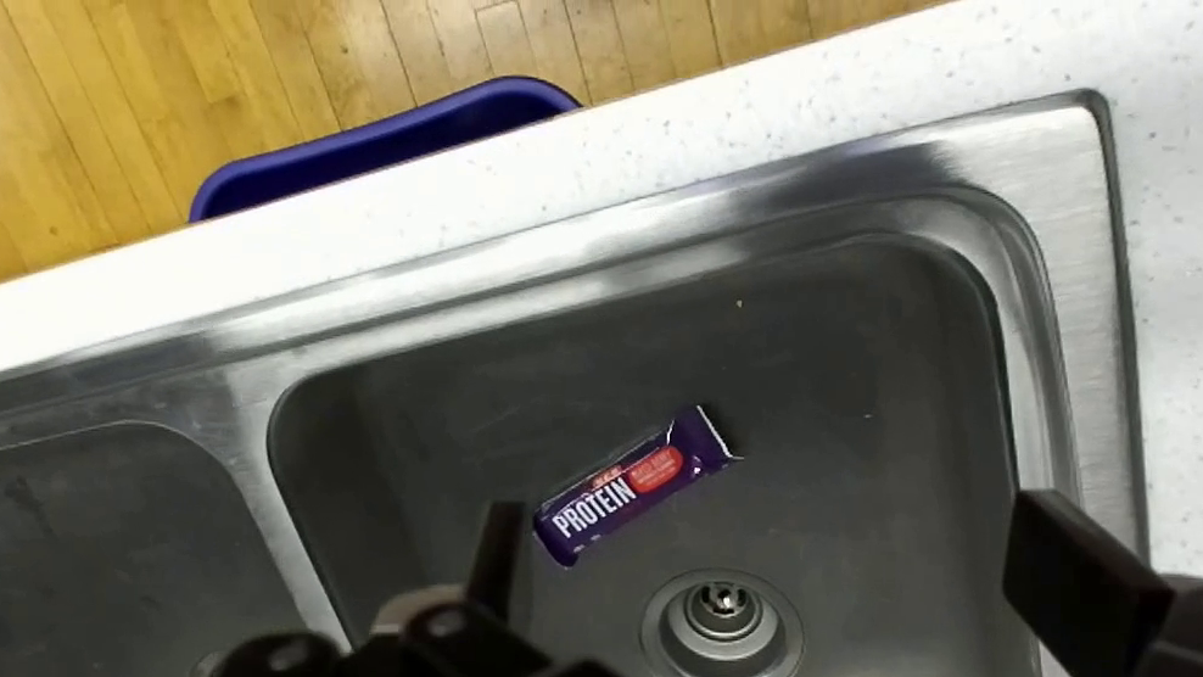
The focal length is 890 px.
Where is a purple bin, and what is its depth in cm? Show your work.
Location: (374, 145)
Opposite edges: (194, 196), (560, 87)
Size in the image = √((560 − 194)² + (196 − 87)²) = 382 px
True size ≈ 33.9 cm
Distance = focal length × true size ÷ size in the image = 890 × 33.9 ÷ 382 = 79.0 cm
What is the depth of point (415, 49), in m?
1.191
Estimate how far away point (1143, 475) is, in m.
0.393
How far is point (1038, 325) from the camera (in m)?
0.373
